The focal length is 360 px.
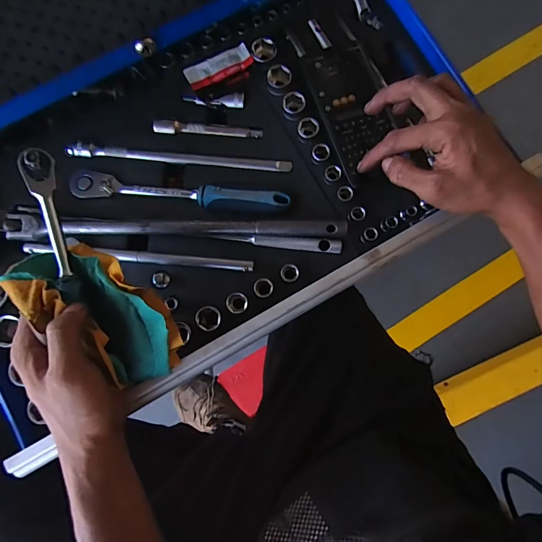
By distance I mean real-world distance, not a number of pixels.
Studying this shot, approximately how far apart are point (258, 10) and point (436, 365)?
3.779 ft

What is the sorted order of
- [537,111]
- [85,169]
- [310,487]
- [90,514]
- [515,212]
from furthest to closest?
[537,111], [85,169], [310,487], [515,212], [90,514]

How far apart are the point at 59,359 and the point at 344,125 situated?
0.355 m

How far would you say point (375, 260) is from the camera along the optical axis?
361 millimetres

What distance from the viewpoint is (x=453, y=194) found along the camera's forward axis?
1.069ft

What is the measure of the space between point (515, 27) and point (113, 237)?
1850 millimetres

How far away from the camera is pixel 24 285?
11.10 inches

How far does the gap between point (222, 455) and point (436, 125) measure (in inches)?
16.12

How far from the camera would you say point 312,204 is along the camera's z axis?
1.312 feet

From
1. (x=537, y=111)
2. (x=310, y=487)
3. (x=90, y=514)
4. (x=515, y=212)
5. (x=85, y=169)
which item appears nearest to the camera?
(x=90, y=514)

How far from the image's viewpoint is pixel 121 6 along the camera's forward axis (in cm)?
35.0

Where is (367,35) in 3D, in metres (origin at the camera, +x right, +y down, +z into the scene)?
(0.119, -0.290, 0.443)

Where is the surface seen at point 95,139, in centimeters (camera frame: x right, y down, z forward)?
(-20.2, -15.1, 41.3)

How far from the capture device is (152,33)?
1.160 feet

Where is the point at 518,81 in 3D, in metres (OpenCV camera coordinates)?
(0.930, -0.712, 1.351)

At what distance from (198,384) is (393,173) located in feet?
2.002

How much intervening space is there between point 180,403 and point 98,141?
1.832 ft

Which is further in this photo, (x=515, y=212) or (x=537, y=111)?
(x=537, y=111)

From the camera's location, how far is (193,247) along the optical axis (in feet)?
1.313

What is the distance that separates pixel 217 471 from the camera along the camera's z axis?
40.5cm

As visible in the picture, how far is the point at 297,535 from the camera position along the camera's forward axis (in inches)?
13.30

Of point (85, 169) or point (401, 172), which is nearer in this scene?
point (401, 172)
